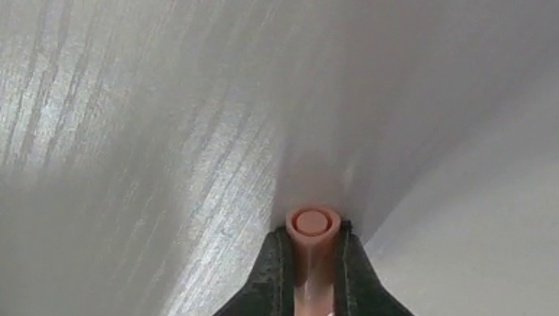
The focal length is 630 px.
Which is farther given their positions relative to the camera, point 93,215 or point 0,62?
point 93,215

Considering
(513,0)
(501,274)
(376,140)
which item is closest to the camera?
(513,0)

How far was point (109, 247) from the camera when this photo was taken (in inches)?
6.14

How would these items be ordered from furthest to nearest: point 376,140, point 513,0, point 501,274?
point 501,274 → point 376,140 → point 513,0

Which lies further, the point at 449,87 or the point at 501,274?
the point at 501,274

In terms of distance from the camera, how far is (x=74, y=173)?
0.141 metres

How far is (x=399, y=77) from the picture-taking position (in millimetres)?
119

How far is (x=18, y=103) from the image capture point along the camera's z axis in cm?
12.9

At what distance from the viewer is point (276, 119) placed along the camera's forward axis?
12.8 centimetres

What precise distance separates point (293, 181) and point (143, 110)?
0.035 m

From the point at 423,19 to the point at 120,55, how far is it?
0.187 ft

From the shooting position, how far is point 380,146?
130 mm

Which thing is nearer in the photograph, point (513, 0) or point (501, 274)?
point (513, 0)

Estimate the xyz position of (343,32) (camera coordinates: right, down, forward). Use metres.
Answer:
(0.012, -0.023, 0.114)

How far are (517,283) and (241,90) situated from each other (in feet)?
0.291

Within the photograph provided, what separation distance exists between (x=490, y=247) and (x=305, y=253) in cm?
5.2

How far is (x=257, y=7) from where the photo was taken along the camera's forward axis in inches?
4.42

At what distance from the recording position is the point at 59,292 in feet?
0.552

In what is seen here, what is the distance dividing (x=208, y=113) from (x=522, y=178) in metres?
0.069

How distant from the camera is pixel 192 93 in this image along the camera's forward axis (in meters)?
0.125

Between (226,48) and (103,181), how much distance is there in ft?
0.149

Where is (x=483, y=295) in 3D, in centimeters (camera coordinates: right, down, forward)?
(5.4, 3.6, 16.0)

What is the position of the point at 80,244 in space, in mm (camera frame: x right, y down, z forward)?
(-48, 21, 155)
